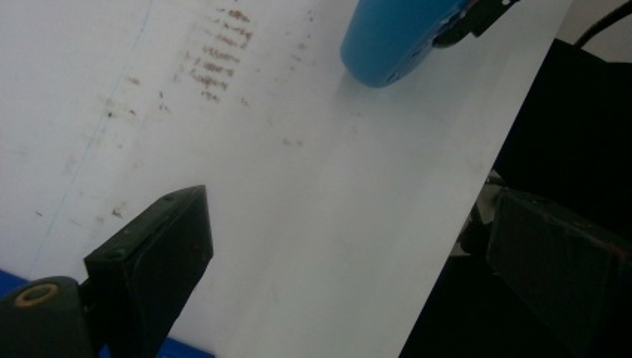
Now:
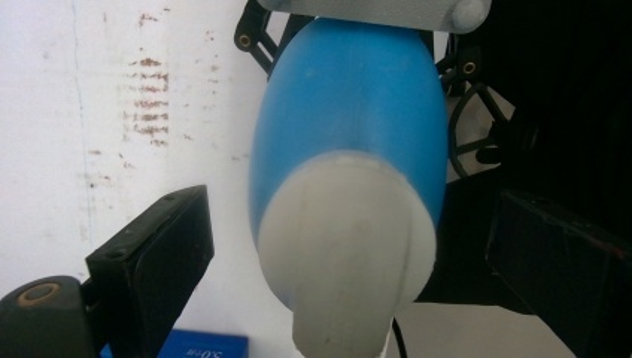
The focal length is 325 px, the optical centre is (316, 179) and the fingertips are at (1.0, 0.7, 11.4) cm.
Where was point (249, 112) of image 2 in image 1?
[320, 101]
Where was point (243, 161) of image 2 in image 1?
[295, 148]
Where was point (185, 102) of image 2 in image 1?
[258, 66]
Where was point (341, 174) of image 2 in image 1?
out of view
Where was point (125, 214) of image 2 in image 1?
[134, 159]
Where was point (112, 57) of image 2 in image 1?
out of view
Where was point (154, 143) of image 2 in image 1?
[205, 95]
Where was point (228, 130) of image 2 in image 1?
[292, 110]
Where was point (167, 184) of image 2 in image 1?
[200, 143]
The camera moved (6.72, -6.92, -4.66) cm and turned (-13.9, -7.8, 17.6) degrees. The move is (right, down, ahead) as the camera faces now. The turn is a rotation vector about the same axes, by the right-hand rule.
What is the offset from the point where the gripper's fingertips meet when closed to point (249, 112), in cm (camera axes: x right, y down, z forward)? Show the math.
Same point in image 1: (320, 101)
Lens distortion: small
Without the rotation = (320, 101) rotated by (13.9, 7.8, -17.6) degrees = (327, 7)
Disparity in y = 7 - 112 = -105 px
Pixels from centre = 7 - 179 = -172 px
Depth = (focal length * move down - pixels from centre * move ahead) / disparity = (325 * (-6.92) - (-172) * (-4.66)) / (-105) = (-2249 - 801.52) / (-105) = -3050.52 / (-105) = 29.1 cm
Right of the camera = (x - centre x) * depth / focal length = (249 - 316) * 29.1 / 325 = -6.0 cm
Down from the camera = (y - centre y) * depth / focal length = (112 - 179) * 29.1 / 325 = -6.0 cm
From the fingertips = (right, down, depth) - fingertips = (-6.0, -6.0, 29.1) - (1.0, 0.7, 11.4) = (-7.0, -6.7, 17.7) cm
Would the fingertips close on that exact spot? no
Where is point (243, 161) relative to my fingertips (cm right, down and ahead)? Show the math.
Same point in image 1: (295, 148)
Lens distortion: small
Without the rotation = (295, 148) rotated by (13.9, 7.8, -17.6) degrees = (318, 68)
Disparity in y = 68 - 161 = -93 px
Pixels from centre = 68 - 179 = -111 px
Depth = (focal length * move down - pixels from centre * move ahead) / disparity = (325 * (-6.92) - (-111) * (-4.66)) / (-93) = (-2249 - 517.26) / (-93) = -2766.26 / (-93) = 29.7 cm
Right of the camera = (x - centre x) * depth / focal length = (243 - 316) * 29.7 / 325 = -6.7 cm
Down from the camera = (y - centre y) * depth / focal length = (161 - 179) * 29.7 / 325 = -1.6 cm
From the fingertips = (right, down, depth) - fingertips = (-6.7, -1.6, 29.7) - (1.0, 0.7, 11.4) = (-7.7, -2.3, 18.3) cm
Would the fingertips close on that exact spot? no
